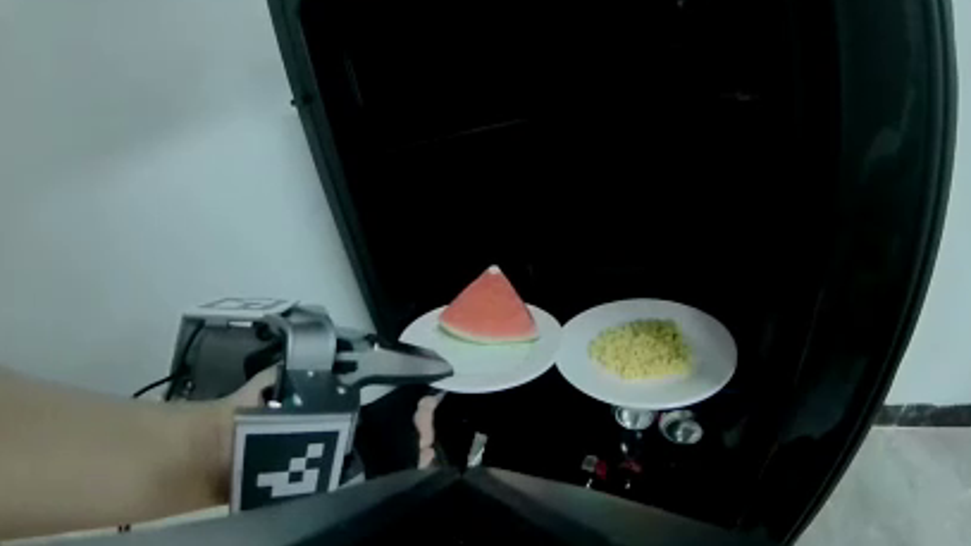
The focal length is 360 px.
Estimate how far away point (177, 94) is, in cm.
26.5
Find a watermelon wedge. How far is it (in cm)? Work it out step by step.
Location: (485, 313)
Endpoints: (463, 290), (508, 342)
Size in the image = √((508 - 463)² + (342 - 290)²) = 69 px
Real size ≈ 6.4 cm
Depth = focal length × real size / size in the image = 360 × 6.4 / 69 = 33.4 cm
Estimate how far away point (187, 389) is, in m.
0.200
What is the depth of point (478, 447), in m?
0.490
